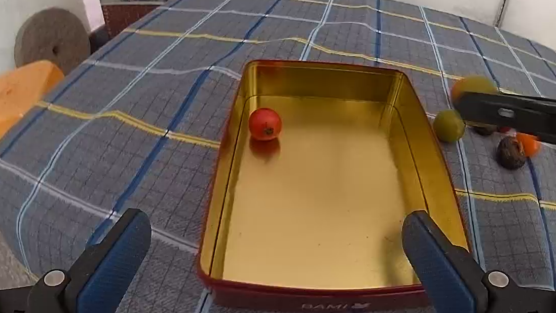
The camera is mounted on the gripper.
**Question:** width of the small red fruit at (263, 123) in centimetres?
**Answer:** 3 centimetres

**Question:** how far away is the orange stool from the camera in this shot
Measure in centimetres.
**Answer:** 63 centimetres

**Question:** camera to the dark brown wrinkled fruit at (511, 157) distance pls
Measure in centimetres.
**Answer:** 26 centimetres

